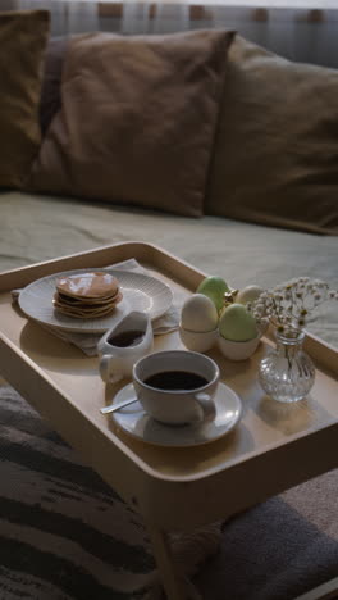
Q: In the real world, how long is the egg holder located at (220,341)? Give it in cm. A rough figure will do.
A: Best guess, 11 cm.
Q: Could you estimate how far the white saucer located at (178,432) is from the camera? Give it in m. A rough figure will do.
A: 1.48 m, roughly.
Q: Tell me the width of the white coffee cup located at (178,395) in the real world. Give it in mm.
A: I'd estimate 99 mm.
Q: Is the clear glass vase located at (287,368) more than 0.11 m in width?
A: Nope.
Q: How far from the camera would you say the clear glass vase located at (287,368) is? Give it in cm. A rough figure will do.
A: About 155 cm from the camera.
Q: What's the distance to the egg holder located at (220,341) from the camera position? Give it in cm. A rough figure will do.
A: Roughly 167 cm from the viewpoint.
